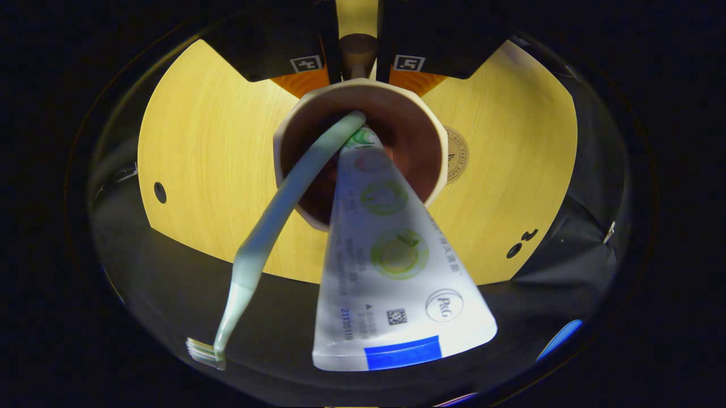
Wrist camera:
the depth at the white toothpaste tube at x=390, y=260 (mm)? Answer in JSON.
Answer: {"value_mm": 49}
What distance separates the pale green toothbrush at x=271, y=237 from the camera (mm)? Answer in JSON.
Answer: {"value_mm": 66}
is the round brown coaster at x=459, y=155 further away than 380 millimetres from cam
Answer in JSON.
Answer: {"value": false}
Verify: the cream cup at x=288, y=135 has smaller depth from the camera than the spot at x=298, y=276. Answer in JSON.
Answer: {"value": true}
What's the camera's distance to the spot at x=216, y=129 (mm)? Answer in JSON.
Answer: {"value_mm": 181}
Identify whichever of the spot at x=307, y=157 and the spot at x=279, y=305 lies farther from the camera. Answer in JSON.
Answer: {"value": "spot at x=279, y=305"}
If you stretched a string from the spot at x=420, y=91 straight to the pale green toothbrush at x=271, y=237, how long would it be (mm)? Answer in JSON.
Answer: {"value_mm": 119}
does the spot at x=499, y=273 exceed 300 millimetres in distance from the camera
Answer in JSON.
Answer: {"value": true}
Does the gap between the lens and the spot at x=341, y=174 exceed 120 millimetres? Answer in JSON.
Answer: {"value": false}
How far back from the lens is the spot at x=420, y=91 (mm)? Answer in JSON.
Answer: {"value_mm": 89}
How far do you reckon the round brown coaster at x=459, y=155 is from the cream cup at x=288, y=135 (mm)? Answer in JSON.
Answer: {"value_mm": 226}
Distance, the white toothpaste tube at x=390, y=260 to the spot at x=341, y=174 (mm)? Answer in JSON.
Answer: {"value_mm": 50}
